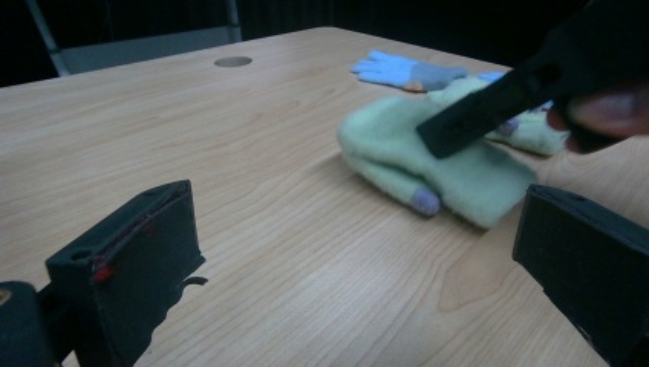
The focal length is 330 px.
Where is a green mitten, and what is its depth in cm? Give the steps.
Pixel: (478, 179)
Endpoints: (361, 109), (502, 214)
Apparent size = sqrt((502 - 361)**2 + (214 - 109)**2) = 176 px
Physical size ~ 10.0 cm
Distance = focal length * physical size / apparent size = 330 * 10.0 / 176 = 18.8 cm
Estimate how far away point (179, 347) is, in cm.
13.0
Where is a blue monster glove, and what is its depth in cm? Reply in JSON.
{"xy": [400, 72], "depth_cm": 37.2}
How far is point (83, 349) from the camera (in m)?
0.064
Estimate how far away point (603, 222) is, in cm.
6.5
